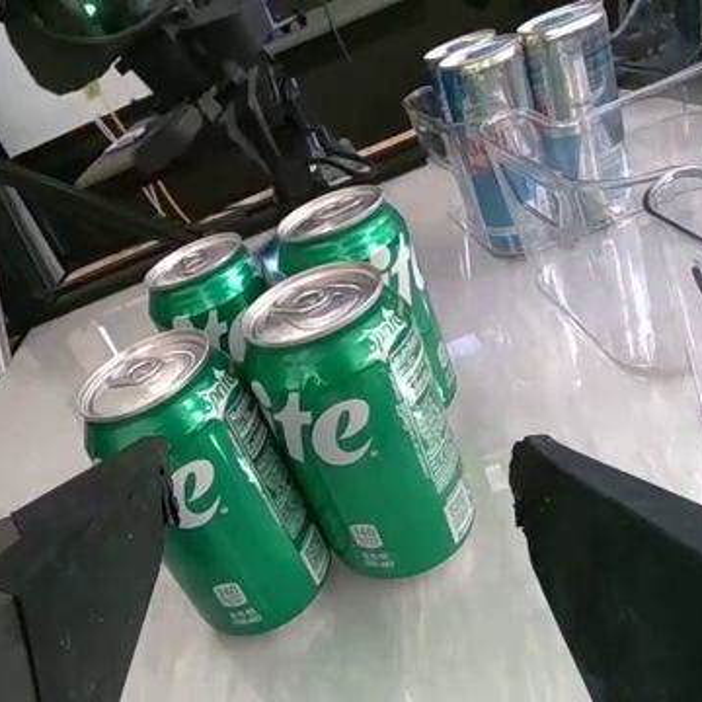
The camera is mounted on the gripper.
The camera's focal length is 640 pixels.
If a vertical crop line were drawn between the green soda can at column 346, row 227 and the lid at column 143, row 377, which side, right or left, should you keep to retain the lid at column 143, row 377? left
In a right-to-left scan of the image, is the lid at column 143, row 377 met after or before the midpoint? after
